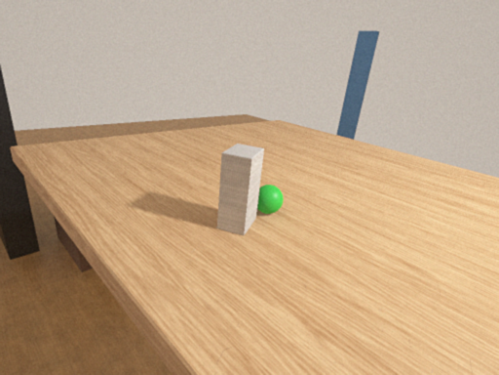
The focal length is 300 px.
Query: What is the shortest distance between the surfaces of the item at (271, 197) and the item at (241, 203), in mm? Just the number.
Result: 8
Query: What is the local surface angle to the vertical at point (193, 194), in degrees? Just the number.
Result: 90
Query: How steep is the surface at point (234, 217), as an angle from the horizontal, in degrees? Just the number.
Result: 90
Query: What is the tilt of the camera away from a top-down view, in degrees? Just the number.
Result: 67
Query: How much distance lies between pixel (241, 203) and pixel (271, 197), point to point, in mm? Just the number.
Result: 62
